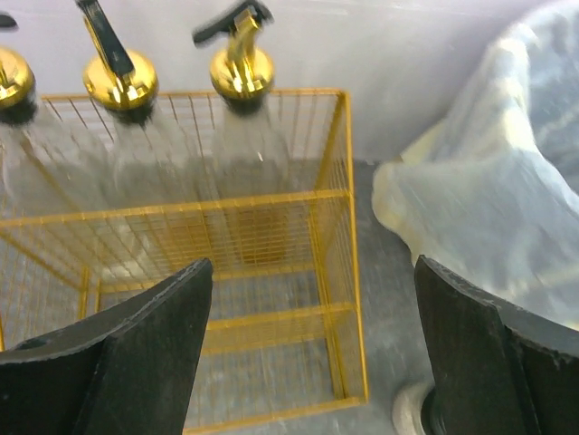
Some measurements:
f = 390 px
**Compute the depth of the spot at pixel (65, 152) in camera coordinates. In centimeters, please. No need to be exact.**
It's 25 cm away.

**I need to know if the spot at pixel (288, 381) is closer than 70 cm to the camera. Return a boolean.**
true

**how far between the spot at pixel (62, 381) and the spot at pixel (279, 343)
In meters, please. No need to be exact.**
I'd say 0.39 m.

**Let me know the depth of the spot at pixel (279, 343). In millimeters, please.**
438 mm from the camera.

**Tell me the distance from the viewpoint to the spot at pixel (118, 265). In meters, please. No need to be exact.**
I'd estimate 0.39 m.

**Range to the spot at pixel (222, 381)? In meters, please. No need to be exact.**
0.42 m or so.

